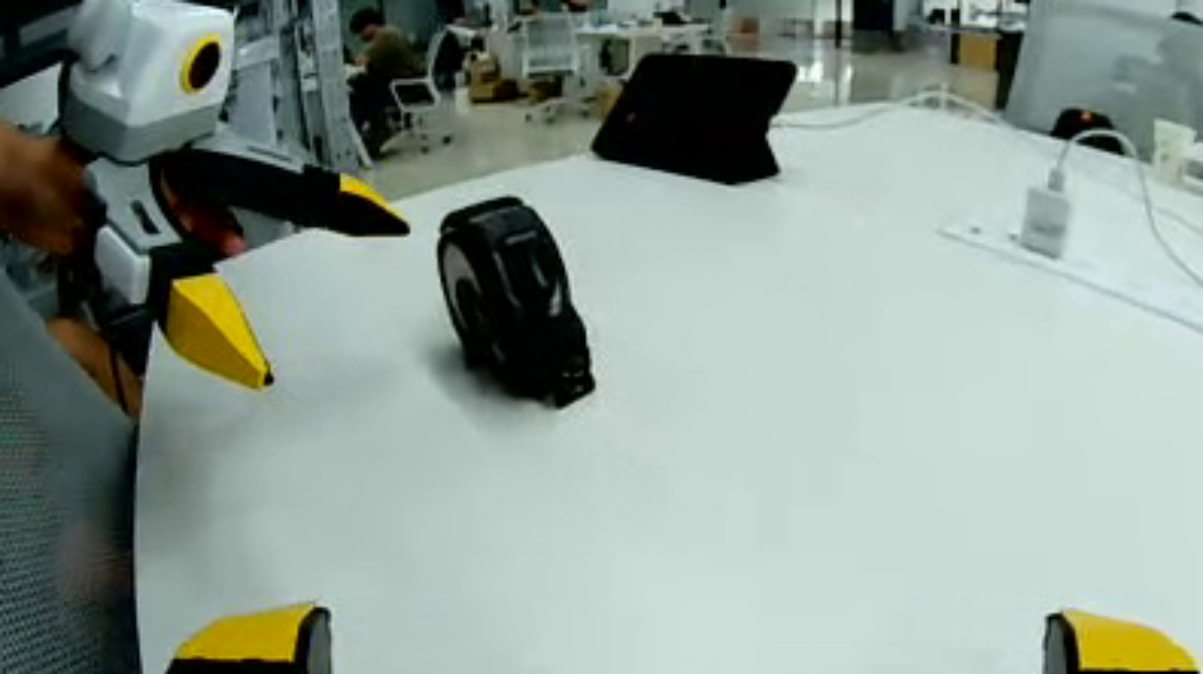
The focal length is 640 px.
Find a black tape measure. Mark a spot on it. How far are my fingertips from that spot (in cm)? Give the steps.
Where the fingertips would meet: pixel (708, 596), depth ≈ 12.5 cm
Black tape measure: pixel (502, 271), depth ≈ 28.9 cm
Forward = object depth - fingertip depth = 28.9 - 12.5 = 16.4 cm
Right of the fingertips ≈ -9.0 cm
Down from the fingertips ≈ -7.6 cm
Straight-line distance = √(forward² + right² + down²) = √(16.4² + (-9.0)² + (-7.6)²) = 20.2 cm
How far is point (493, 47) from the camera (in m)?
5.026
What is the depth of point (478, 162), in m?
3.539
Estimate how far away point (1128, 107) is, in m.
0.919
